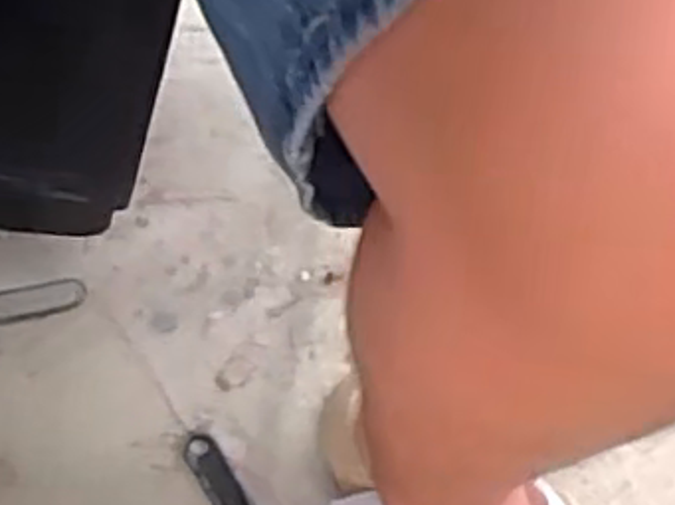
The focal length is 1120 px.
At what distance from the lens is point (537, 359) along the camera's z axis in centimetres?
28.1

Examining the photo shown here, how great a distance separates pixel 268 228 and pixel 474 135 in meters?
0.552

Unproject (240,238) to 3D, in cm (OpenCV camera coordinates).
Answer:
(-6.9, -1.0, 79.3)

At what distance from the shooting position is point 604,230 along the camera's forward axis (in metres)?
0.242

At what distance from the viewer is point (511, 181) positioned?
0.253 meters

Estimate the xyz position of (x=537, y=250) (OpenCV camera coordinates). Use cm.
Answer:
(4.3, 0.0, 25.4)

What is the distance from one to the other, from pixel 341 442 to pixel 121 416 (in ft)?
0.465

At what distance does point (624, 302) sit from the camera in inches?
9.60

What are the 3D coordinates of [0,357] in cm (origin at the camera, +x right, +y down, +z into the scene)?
(-21.9, 6.8, 70.8)

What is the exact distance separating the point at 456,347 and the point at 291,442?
0.429 m

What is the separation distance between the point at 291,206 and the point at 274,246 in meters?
0.036

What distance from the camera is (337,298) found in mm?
780

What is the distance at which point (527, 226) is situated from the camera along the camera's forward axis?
9.98 inches

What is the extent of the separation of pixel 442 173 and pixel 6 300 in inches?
20.75

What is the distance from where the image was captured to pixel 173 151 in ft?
2.689

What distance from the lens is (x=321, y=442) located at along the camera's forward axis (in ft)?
2.356

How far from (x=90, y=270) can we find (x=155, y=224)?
0.058m

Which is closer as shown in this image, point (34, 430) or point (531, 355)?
point (531, 355)

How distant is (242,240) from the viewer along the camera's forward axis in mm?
792

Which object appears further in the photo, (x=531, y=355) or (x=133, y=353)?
(x=133, y=353)
